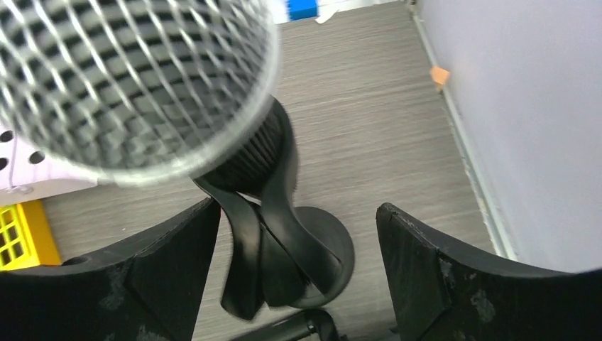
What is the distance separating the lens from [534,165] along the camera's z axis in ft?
0.972

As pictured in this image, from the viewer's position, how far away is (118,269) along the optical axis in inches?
2.69

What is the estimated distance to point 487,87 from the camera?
13.52 inches

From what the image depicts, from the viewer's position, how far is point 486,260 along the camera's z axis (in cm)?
7.7

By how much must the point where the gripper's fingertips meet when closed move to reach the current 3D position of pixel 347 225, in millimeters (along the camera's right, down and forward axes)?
(55, 46, 206)

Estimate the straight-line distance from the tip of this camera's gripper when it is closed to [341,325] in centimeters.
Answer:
23.0

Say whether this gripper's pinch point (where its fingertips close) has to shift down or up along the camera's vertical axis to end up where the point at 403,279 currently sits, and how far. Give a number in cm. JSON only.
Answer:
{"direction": "down", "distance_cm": 2.2}

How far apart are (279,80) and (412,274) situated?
0.365m

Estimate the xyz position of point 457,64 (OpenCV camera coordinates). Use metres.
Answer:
(0.198, -0.137, 0.389)

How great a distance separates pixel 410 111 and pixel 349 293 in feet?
0.777

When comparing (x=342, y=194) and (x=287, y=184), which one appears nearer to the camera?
(x=287, y=184)

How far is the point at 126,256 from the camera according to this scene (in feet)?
0.257

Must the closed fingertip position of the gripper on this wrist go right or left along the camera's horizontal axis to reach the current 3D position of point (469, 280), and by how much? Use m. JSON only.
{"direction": "right", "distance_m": 0.040}

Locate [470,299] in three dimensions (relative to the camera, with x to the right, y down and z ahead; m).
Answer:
(0.037, 0.028, 0.067)

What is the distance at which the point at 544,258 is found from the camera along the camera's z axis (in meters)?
0.308

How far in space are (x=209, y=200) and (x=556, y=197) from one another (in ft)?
1.015

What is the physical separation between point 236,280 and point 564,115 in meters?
0.292

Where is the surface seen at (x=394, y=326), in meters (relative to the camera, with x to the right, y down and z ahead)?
(0.095, 0.161, 0.317)

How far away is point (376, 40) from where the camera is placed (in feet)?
1.424

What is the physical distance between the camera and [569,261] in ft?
0.916

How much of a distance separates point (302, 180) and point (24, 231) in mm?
325

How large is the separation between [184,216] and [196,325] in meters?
0.274

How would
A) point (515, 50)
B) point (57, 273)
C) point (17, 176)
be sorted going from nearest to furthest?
point (57, 273) < point (515, 50) < point (17, 176)

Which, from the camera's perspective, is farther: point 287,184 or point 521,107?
point 521,107

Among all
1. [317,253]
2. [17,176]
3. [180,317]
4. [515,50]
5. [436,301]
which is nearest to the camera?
[436,301]

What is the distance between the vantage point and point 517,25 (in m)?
0.283

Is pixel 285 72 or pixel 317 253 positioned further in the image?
pixel 285 72
